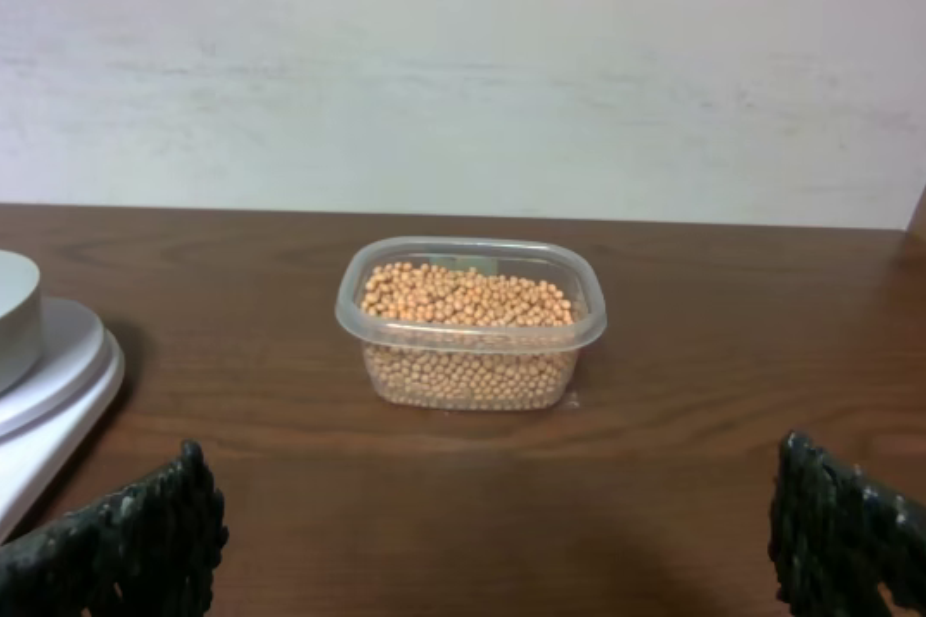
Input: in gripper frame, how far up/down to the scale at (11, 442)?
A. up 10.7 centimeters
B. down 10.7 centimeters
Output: B
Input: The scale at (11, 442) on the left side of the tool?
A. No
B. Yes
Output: B
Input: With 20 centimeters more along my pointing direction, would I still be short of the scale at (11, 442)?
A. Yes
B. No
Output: B
